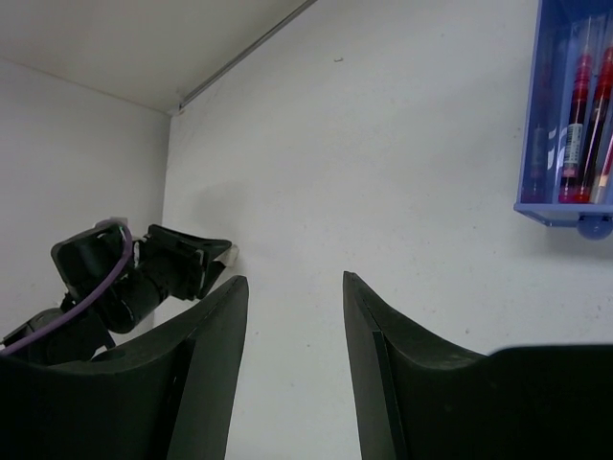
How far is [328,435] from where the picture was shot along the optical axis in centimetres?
41.5

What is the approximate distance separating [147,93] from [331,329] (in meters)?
0.698

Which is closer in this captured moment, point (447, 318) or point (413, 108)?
point (447, 318)

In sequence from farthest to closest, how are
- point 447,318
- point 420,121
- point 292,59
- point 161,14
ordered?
point 161,14 → point 292,59 → point 420,121 → point 447,318

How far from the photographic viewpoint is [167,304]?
2.455 ft

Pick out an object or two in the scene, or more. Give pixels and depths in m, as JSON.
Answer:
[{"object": "blue container", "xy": [565, 205], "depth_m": 0.221}]

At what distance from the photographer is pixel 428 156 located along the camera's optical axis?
0.376 metres

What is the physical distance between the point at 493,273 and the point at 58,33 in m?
0.776

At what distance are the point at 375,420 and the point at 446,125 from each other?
13.42 inches

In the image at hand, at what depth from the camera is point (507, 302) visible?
30.5cm

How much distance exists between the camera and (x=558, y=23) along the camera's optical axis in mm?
271

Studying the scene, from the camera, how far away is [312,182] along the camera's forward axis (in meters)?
0.493

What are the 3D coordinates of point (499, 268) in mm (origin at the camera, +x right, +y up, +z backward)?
(159, -30, -313)

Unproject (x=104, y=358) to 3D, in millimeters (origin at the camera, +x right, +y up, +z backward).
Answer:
(-38, -24, -71)

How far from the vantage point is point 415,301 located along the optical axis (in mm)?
364

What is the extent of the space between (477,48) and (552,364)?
39.7 cm

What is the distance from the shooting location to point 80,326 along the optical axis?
14.63 inches

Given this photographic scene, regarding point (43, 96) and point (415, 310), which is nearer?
point (415, 310)
